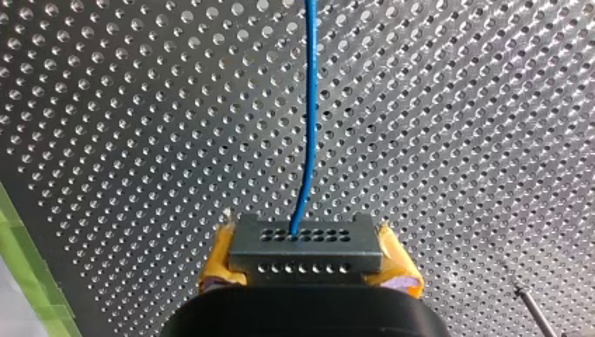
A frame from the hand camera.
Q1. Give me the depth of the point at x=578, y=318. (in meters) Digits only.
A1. 0.568

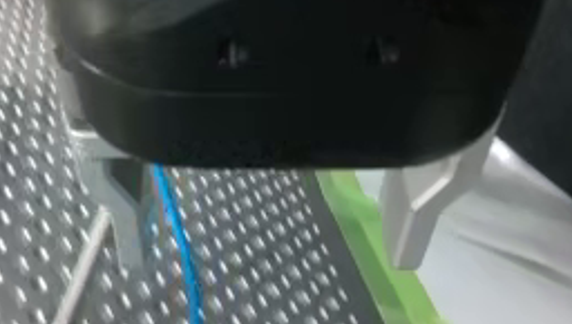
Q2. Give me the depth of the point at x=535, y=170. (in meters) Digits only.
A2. 0.850

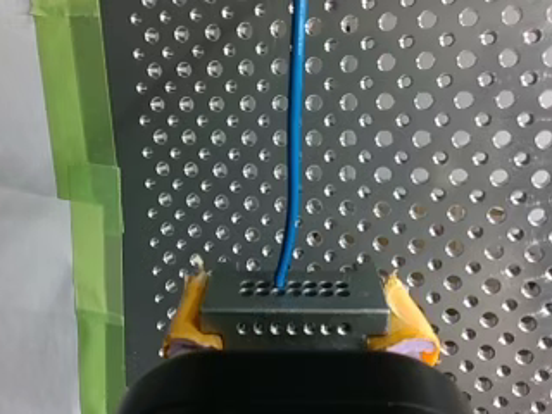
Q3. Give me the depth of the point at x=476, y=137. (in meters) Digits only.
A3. 0.271

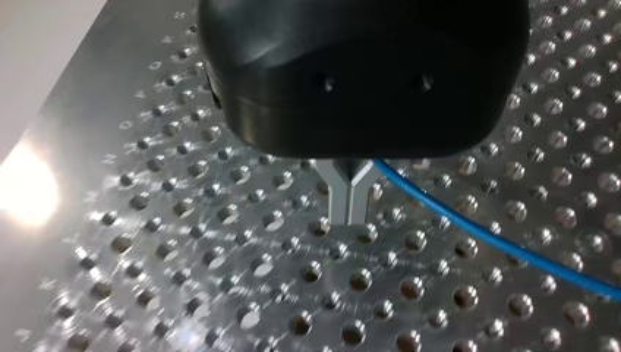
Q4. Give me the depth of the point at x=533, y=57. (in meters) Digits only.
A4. 0.232

